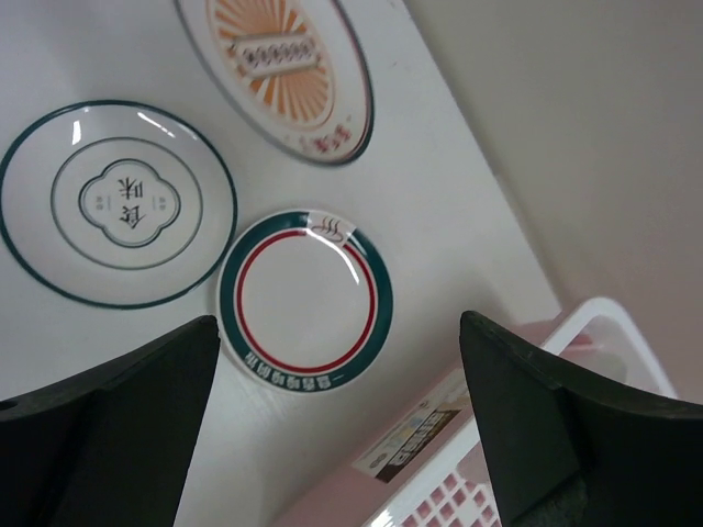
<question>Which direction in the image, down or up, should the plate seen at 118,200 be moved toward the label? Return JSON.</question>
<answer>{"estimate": "down"}</answer>
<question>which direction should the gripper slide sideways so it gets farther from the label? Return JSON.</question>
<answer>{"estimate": "left"}</answer>
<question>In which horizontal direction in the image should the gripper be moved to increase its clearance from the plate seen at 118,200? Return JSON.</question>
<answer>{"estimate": "right"}</answer>
